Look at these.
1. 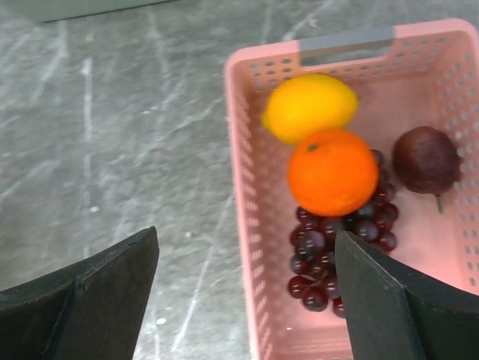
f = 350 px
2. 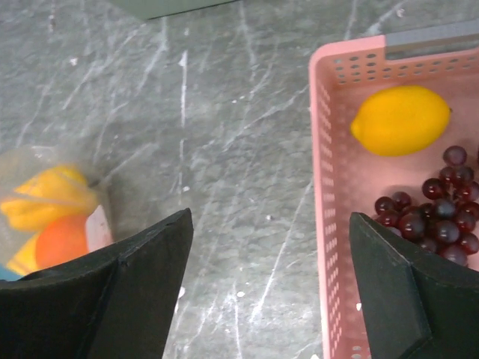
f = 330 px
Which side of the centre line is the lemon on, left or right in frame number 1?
right
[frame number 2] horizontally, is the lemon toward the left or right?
right
